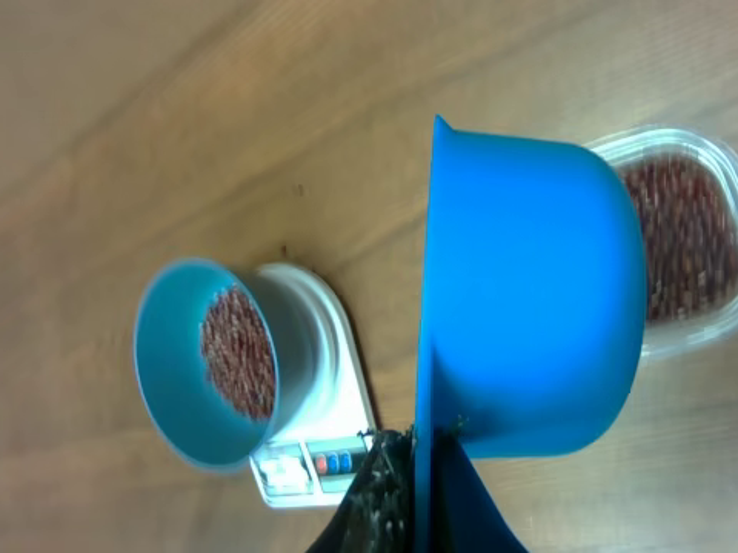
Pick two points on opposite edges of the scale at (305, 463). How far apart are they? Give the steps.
Physical size: about 21.4 cm
Edges: (310, 506), (319, 277)
Apparent size = sqrt((319 - 310)^2 + (506 - 277)^2) = 229 px
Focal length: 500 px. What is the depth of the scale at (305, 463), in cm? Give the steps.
Depth = focal length * physical size / apparent size = 500 * 21.4 / 229 = 46.7 cm
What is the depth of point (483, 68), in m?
0.376
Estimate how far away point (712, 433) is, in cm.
31.9
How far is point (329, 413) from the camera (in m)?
0.433
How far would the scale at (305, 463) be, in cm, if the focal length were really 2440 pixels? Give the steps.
Depth = focal length * physical size / apparent size = 2440 * 21.4 / 229 = 228.0 cm
